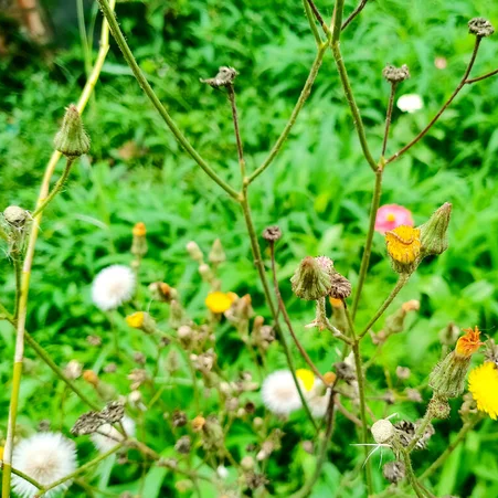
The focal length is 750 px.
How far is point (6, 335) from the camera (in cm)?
51.5
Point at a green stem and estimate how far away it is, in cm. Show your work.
Location: (294, 114)
Edge pixels: (249, 183), (327, 43)
Apparent size = √((327 - 249)² + (183 - 43)²) = 160 px
Physical size ≈ 5.3 cm
Distance = focal length × physical size / apparent size = 750 × 5.3 / 160 = 24.8 cm
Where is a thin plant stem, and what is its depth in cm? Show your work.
Location: (269, 298)
Edge pixels: (243, 186), (316, 428)
Apparent size = √((316 - 243)² + (428 - 186)²) = 253 px
Physical size ≈ 10.1 cm
Distance = focal length × physical size / apparent size = 750 × 10.1 / 253 = 29.9 cm
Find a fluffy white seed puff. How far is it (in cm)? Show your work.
Location: (113, 287)
Edge pixels: (96, 305), (129, 268)
Apparent size = √((129 - 96)² + (305 - 268)²) = 50 px
Physical size ≈ 2.9 cm
Distance = focal length × physical size / apparent size = 750 × 2.9 / 50 = 43.5 cm
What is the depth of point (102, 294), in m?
0.439
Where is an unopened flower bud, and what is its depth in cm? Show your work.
Location: (436, 231)
Edge pixels: (426, 255), (446, 202)
Apparent size = √((446 - 426)² + (255 - 202)²) = 57 px
Physical size ≈ 1.8 cm
Distance = focal length × physical size / apparent size = 750 × 1.8 / 57 = 23.7 cm
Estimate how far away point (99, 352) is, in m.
0.524
